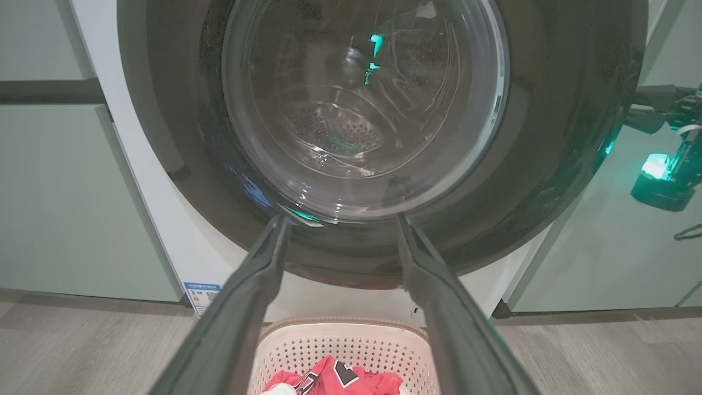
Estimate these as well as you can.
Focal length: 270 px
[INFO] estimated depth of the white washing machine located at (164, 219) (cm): 41.5
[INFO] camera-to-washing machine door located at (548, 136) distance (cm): 29.0
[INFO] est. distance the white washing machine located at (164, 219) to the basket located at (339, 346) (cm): 35.6
